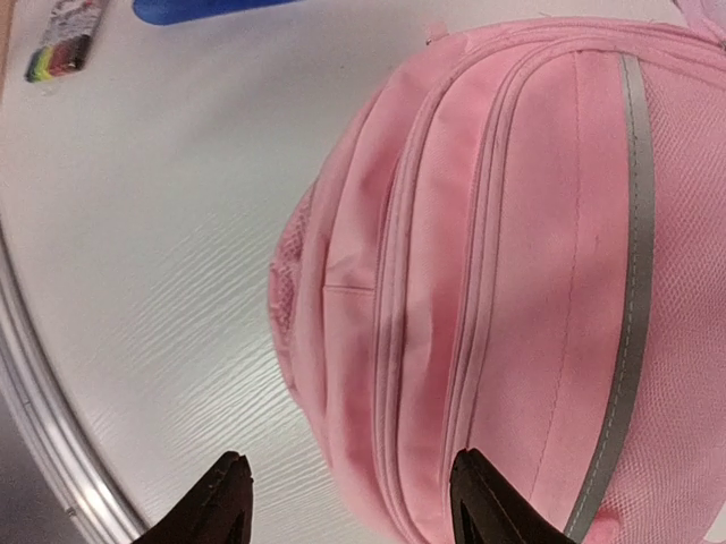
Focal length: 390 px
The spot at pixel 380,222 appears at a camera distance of 16.4cm.
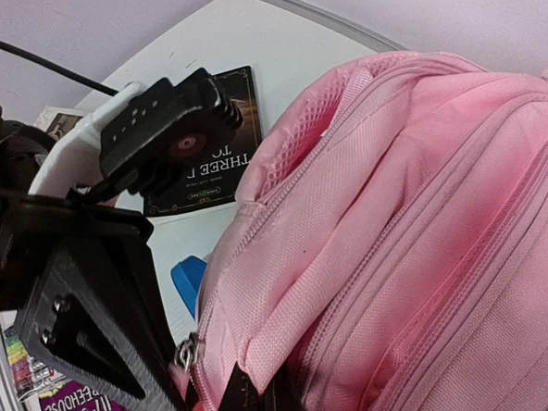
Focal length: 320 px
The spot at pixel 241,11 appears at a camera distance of 51.0cm.
